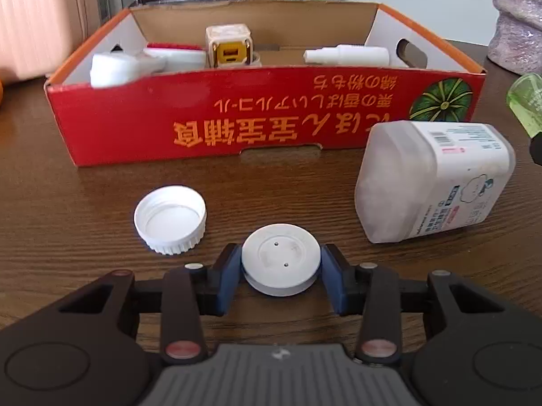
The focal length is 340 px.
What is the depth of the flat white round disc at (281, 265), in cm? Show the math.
True size ≈ 3.6 cm
Edge pixels: (281, 223), (281, 297)
Apparent size = 297 − 223 = 74 px
Depth = focal length × true size ÷ apparent size = 340 × 3.6 ÷ 74 = 16.5 cm
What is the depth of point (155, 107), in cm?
19.9
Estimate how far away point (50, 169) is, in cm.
22.1
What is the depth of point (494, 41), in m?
0.46
